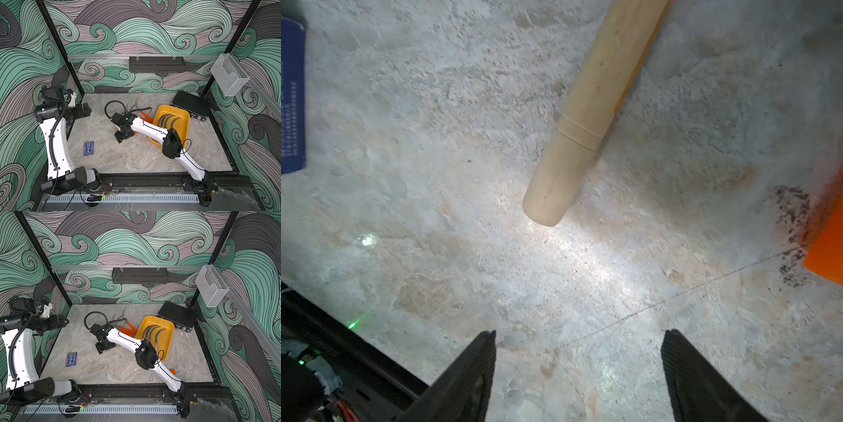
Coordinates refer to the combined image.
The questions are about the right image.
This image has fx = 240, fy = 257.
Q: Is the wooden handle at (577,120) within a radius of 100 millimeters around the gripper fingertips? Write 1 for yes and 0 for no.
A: 1
